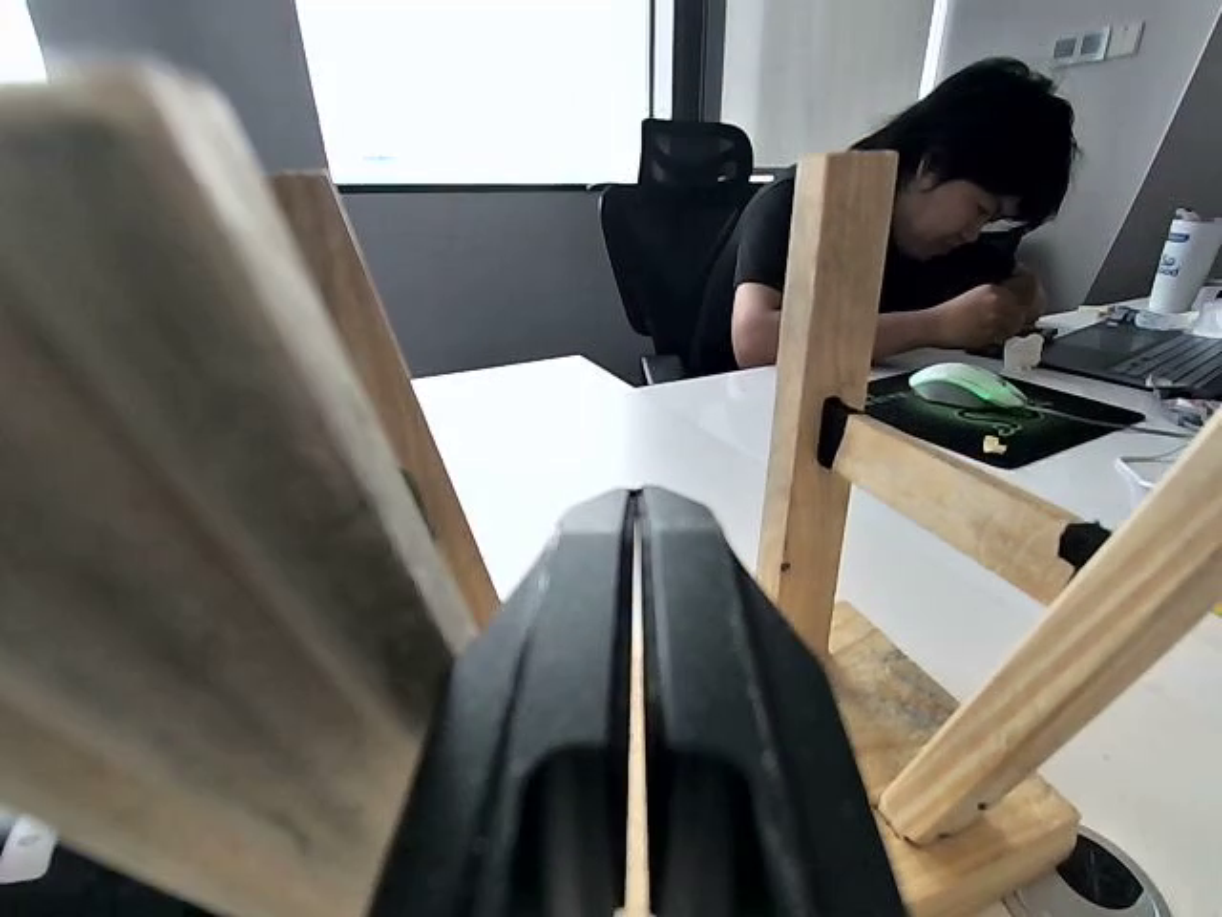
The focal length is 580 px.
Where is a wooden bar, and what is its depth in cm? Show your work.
Position in the image: (986, 516)
Edges: (838, 448), (1070, 564)
Span in the image = sqrt((1070 - 838)**2 + (564 - 448)**2) = 259 px
Real span ~ 8.0 cm
Depth = focal length * real span / span in the image = 580 * 8.0 / 259 = 17.9 cm
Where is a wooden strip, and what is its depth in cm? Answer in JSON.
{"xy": [1152, 581], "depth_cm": 11.6}
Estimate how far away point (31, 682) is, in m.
0.06
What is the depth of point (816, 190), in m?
0.19
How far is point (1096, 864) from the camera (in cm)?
21.0
